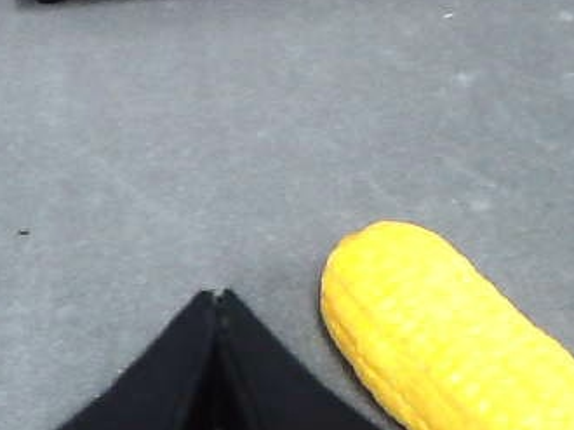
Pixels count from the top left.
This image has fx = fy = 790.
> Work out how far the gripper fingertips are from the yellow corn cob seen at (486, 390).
Around 9.2 centimetres.
